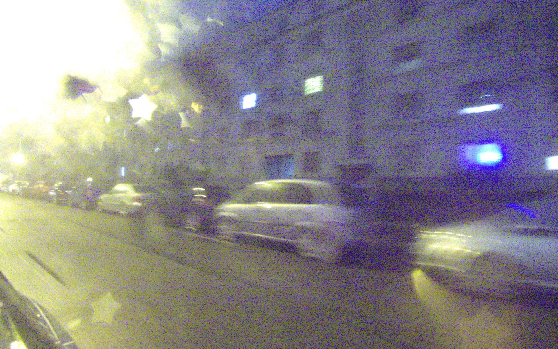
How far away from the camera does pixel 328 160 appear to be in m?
20.8

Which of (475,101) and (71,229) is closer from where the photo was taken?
(71,229)

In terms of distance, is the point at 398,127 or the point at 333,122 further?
the point at 333,122

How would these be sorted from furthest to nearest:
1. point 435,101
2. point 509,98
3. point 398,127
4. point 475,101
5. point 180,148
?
point 180,148
point 398,127
point 435,101
point 475,101
point 509,98

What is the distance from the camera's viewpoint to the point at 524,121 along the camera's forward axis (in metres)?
13.7

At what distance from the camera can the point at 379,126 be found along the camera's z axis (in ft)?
60.2

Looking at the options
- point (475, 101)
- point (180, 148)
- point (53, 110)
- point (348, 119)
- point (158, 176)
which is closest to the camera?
point (475, 101)

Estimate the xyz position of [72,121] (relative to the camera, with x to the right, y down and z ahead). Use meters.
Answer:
(-45.65, -11.40, 65.41)

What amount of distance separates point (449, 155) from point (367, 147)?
4.77 meters

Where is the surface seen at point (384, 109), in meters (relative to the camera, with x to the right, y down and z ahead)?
(6.91, -3.89, 18.21)

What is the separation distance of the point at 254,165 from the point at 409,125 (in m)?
13.1

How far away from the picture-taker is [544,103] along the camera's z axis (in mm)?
13322

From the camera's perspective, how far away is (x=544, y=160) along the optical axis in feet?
43.5

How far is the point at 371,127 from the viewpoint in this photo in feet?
61.8

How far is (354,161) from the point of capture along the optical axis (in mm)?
19522

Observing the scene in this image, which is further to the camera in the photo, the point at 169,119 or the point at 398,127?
the point at 169,119

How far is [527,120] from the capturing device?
13695 mm

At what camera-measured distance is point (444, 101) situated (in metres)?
16.0

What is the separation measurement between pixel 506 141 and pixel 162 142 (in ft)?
113

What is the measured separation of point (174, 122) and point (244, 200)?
31109 millimetres

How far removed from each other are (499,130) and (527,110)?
4.31ft

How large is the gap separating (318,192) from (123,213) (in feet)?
31.6

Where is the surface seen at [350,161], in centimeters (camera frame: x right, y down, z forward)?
(518, -77, 1969)
